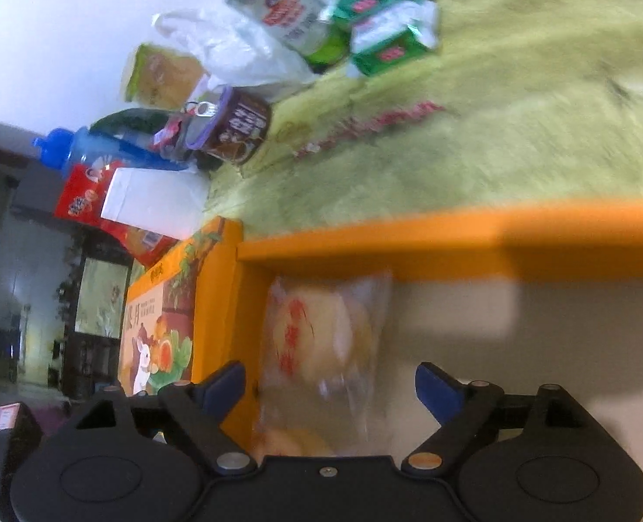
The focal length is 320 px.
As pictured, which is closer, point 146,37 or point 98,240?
point 146,37

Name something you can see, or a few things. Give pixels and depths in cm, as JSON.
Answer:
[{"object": "blue bottle", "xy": [68, 148], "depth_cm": 42.5}, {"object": "red packet", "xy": [89, 192], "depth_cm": 48.6}, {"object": "box wall", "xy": [416, 240], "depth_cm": 15.9}]

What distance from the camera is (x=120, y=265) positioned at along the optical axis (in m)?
1.153

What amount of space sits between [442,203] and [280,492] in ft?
0.668

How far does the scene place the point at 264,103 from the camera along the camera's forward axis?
413 mm

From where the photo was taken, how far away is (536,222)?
11.8 cm

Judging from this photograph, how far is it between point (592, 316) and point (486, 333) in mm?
64

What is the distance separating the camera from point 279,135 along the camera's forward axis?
15.31 inches

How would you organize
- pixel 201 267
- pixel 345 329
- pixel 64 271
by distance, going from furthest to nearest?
1. pixel 64 271
2. pixel 201 267
3. pixel 345 329

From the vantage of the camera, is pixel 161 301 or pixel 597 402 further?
pixel 161 301

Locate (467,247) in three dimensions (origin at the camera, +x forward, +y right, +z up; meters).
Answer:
(0.145, 0.069, 0.007)

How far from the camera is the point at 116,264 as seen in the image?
113.9 cm

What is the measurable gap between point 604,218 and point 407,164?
0.162m

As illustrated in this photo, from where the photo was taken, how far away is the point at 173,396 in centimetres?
8.0

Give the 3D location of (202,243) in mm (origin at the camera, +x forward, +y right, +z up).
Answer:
(371, -141, 23)

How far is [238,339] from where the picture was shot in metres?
0.269

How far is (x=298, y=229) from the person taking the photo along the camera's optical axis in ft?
1.020

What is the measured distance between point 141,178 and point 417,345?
0.434 metres
